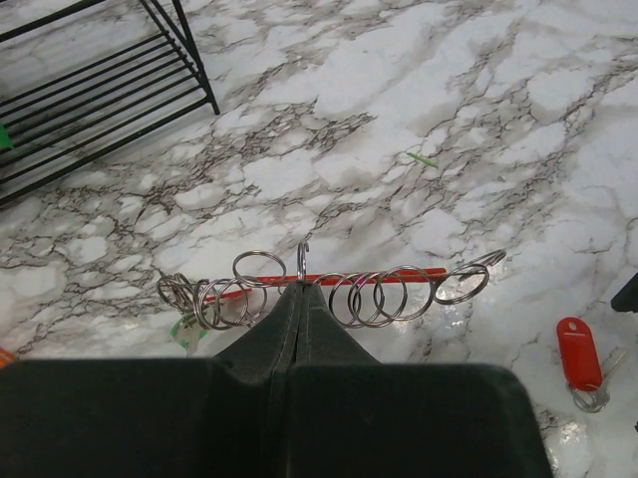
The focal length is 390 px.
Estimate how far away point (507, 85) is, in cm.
35.8
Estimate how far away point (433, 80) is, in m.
0.36
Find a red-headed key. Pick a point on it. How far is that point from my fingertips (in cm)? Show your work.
Where the fingertips would meet: pixel (304, 293), depth ~ 14.9 cm
Red-headed key: pixel (581, 365), depth ~ 25.2 cm
Ahead = object depth - fingertip depth = 25.2 - 14.9 = 10.3 cm
Right of the fingertips ~ 17.6 cm
Down from the fingertips ~ 6.1 cm
Straight-line distance = sqrt(ahead**2 + right**2 + down**2) = sqrt(10.3**2 + 17.6**2 + 6.1**2) = 21.3 cm
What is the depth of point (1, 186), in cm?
32.0
